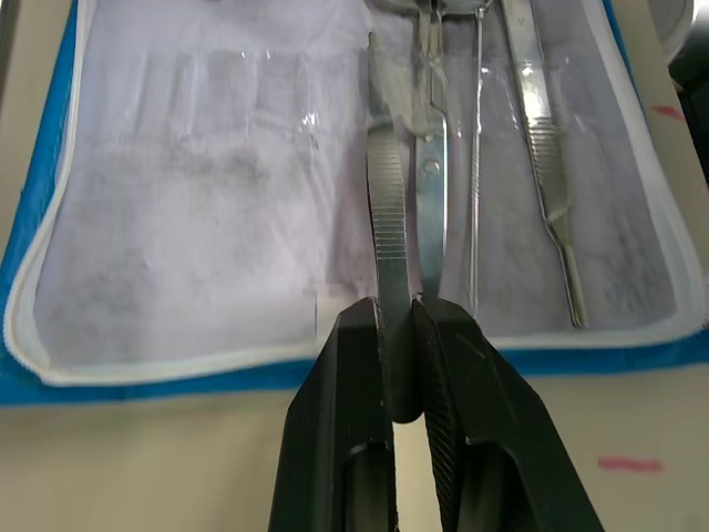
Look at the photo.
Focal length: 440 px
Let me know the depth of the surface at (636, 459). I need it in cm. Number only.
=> 11.7
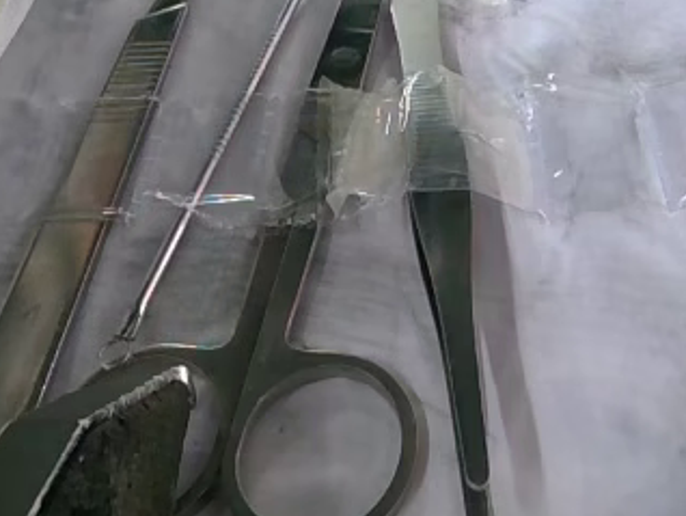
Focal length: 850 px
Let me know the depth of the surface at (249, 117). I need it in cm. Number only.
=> 14.0
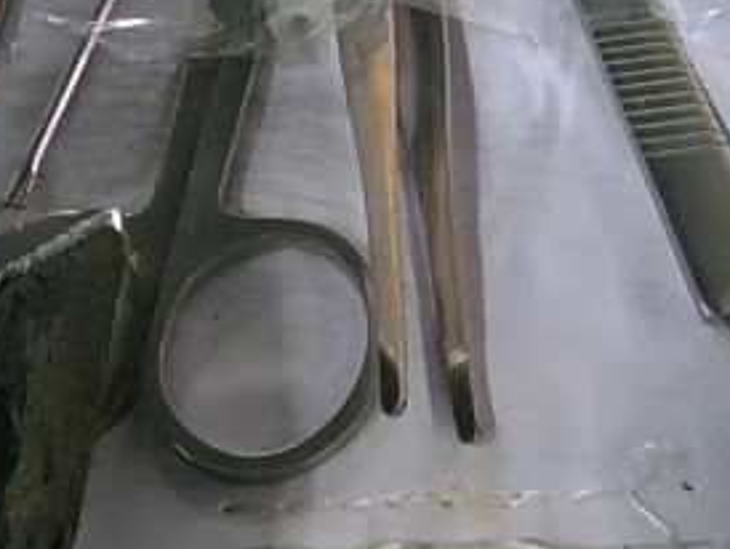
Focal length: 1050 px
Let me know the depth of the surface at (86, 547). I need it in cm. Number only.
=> 8.8
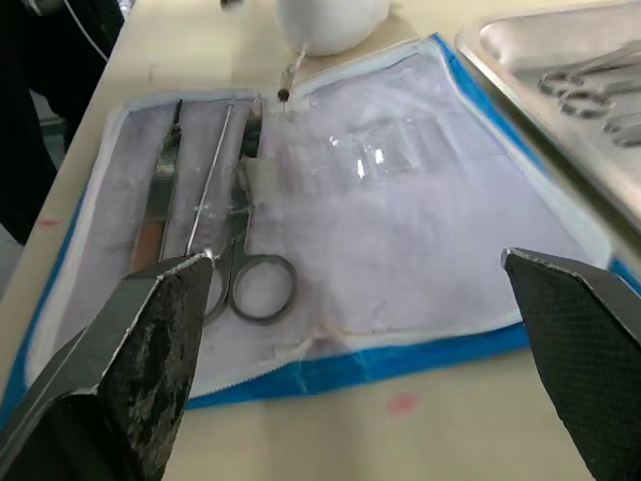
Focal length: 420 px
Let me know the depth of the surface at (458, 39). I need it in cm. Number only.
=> 23.5
